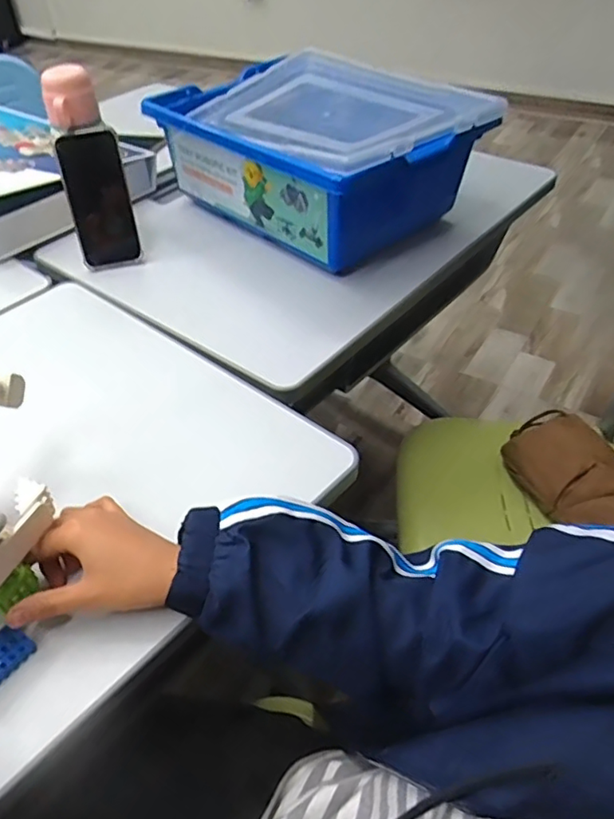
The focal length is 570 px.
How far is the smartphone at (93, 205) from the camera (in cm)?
74.8
